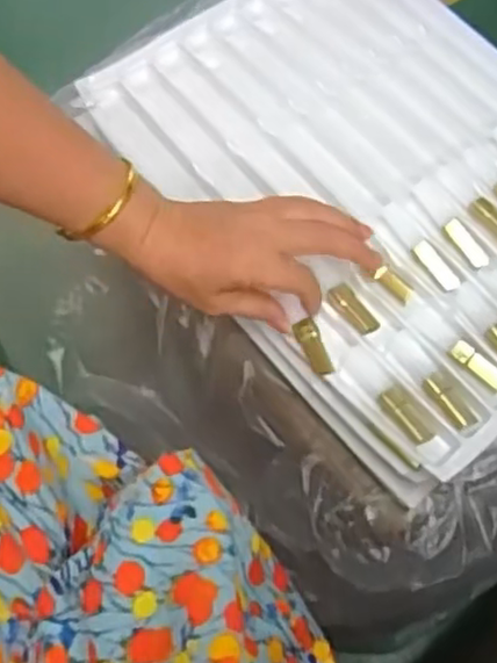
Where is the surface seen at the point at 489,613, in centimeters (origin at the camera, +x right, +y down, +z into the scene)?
(26.4, 30.4, 85.3)

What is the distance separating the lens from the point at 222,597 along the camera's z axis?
0.356 m

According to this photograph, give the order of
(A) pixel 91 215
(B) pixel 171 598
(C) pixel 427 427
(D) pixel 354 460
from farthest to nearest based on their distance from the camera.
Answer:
(D) pixel 354 460, (C) pixel 427 427, (A) pixel 91 215, (B) pixel 171 598

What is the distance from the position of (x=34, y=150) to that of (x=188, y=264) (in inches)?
4.46

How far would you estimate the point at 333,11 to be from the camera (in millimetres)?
638

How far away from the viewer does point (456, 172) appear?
55.2cm

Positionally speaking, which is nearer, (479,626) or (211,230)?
(211,230)

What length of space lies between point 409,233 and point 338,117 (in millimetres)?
113

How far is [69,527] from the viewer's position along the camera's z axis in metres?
0.351

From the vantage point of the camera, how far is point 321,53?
0.607 meters

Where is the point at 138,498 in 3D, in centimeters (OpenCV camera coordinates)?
(-5.1, 7.8, 38.5)

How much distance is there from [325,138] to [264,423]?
0.216m

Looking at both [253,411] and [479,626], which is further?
[479,626]

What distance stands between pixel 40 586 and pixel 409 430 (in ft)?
0.807

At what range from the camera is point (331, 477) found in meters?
0.534

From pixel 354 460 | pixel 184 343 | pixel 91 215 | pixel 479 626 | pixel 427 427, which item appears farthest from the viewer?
pixel 479 626

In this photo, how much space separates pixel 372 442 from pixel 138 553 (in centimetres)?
18.2

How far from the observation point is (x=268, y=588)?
0.424 metres

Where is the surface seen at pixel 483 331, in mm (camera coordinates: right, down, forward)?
(158, 0, 505)

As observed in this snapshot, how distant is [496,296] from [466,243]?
0.153ft

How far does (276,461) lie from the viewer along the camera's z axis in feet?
1.858

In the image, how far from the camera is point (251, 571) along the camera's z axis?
0.421 meters

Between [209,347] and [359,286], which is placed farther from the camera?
[209,347]
